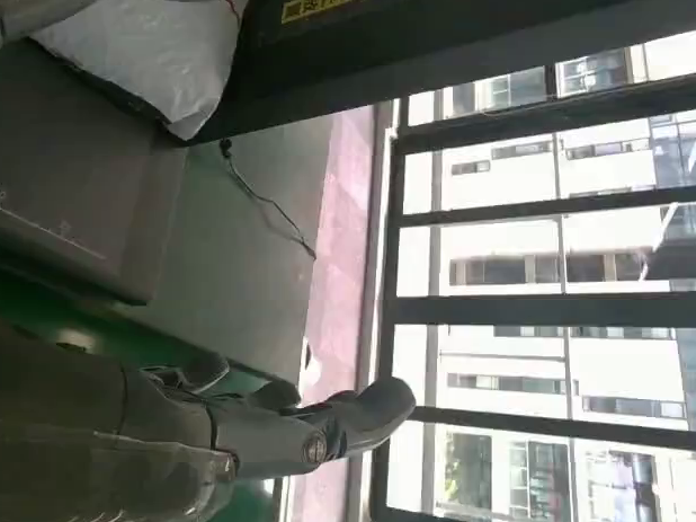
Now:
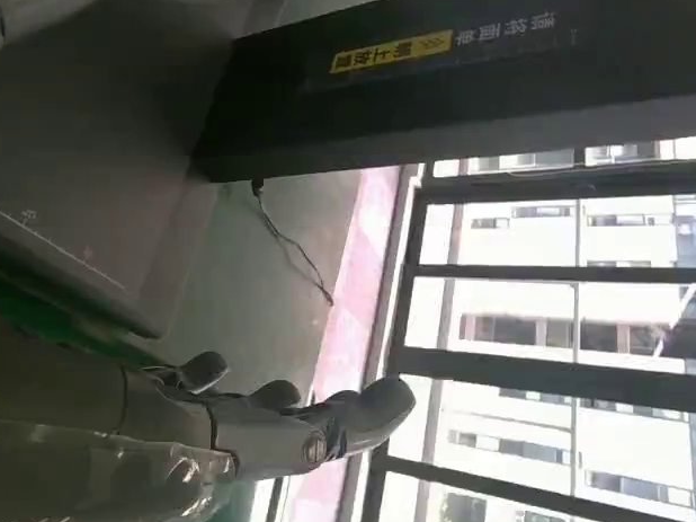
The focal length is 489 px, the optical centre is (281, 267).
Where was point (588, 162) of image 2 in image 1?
[561, 94]
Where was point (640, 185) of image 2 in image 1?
[613, 112]
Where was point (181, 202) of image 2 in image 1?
[151, 169]
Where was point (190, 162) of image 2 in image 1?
[156, 131]
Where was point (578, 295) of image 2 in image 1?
[562, 229]
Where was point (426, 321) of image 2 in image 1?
[416, 270]
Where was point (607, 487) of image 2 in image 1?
[603, 410]
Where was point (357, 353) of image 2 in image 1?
[350, 308]
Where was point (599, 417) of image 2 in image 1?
[590, 344]
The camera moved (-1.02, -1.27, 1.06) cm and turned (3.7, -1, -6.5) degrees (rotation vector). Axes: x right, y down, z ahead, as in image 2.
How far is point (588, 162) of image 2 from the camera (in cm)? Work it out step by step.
Same point in image 1: (561, 94)
Lens distortion: small
With the camera's turn undone = (561, 94) rotated by (-3.7, 1, 6.5) degrees = (583, 160)
Parallax in x = 583 - 588 = -5 px, too small to triangulate
Estimated depth ≈ 227.6 cm
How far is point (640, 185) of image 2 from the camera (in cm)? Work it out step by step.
Same point in image 1: (613, 112)
Lens distortion: small
With the camera's turn undone = (613, 112) rotated by (-3.7, 1, 6.5) degrees = (634, 183)
Parallax in x = 634 - 640 = -6 px, too small to triangulate
Estimated depth ≈ 217.6 cm
